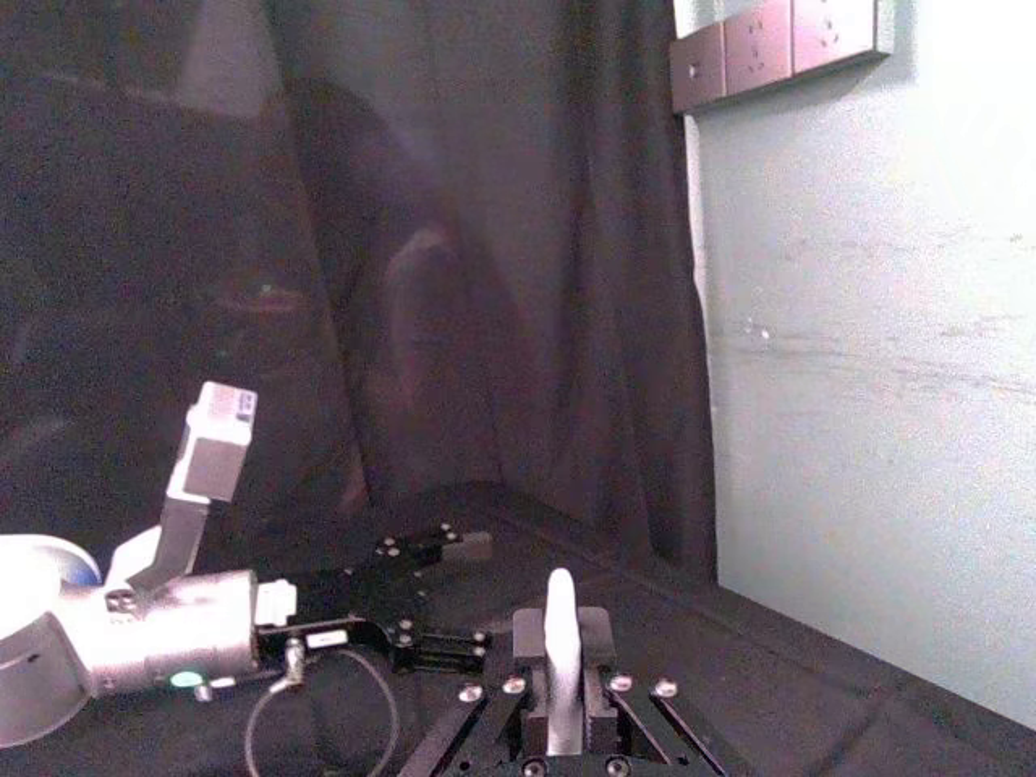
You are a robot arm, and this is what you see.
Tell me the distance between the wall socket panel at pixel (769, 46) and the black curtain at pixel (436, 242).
44.7cm

